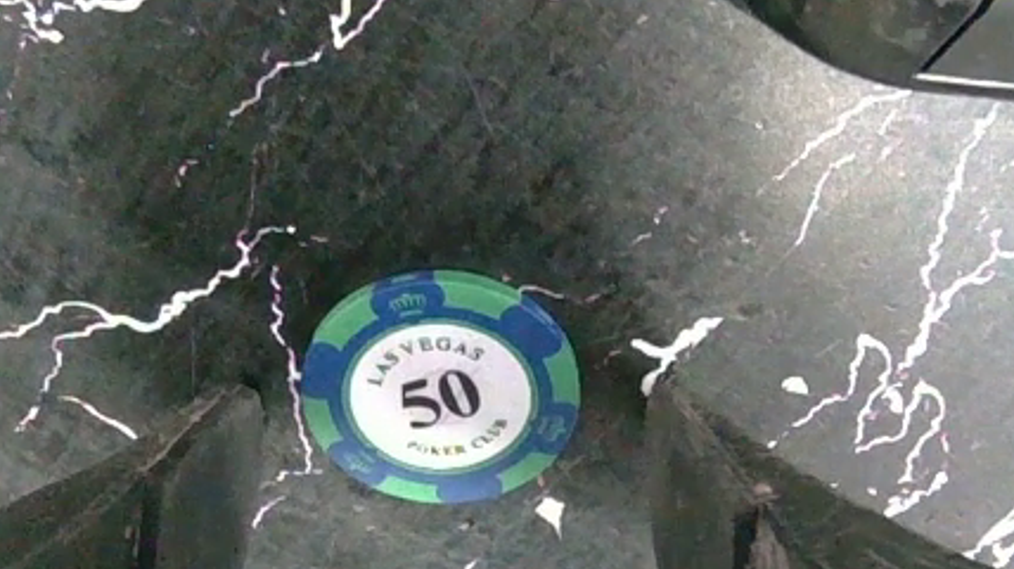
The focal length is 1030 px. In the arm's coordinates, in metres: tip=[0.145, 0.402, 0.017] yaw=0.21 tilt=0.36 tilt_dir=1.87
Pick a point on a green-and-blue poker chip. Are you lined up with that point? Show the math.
Green-and-blue poker chip: pixel (439, 390)
Going straight down, the gripper lands at: (447, 404)
Error right in the image ≈ -0.001 m
Error up in the image ≈ 0.003 m
Image right, in the arm's axes = (cos(yaw), sin(yaw)) = (cos(0.21), sin(0.21)) = (0.978, 0.208)
Image up, in the arm's axes = (-sin(yaw), cos(yaw)) = (-0.208, 0.978)
Move = error right · image right + error up · image up = -0.001 · (0.978, 0.208) + 0.003 · (-0.208, 0.978) = (-0.002, 0.003) m
Target = tip + move = (0.145, 0.402) + (-0.002, 0.003) = (0.143, 0.405) m
Distance to move = √((-0.002)² + 0.003²) = 0.004 m
Lined up (within 0.02 m)? 0.004 < 0.02, so yes
